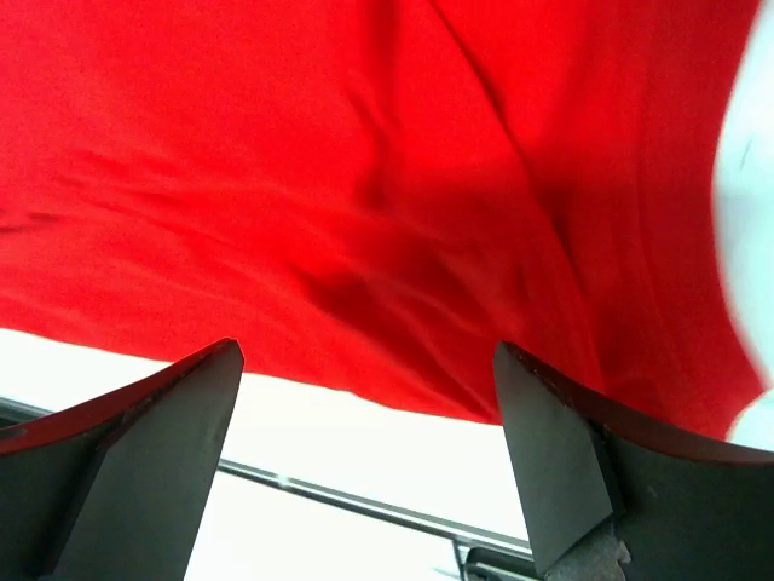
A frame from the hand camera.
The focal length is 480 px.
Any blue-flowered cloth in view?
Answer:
No.
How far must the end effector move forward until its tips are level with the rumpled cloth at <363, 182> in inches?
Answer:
1.9in.
